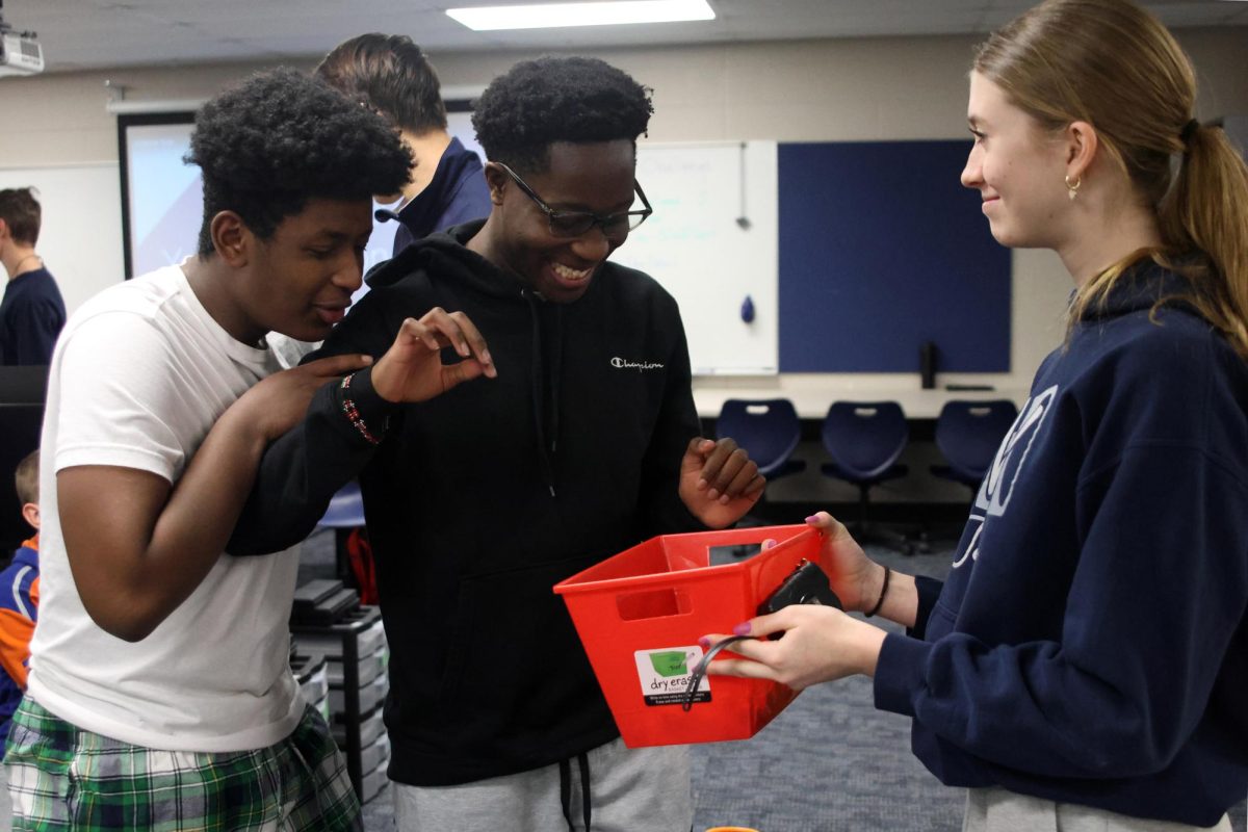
<question>will need to grip the red plastic basket, how wide is it</question>
<answer>About 0.8 feet.</answer>
<question>will need to grip the black hoodie, how wide is it</question>
<answer>About 1.8 feet.</answer>
<question>dist the white t-shirt near (x=156, y=426) to the red plastic basket near (x=669, y=625)?</question>
<answer>About 1.8 feet.</answer>
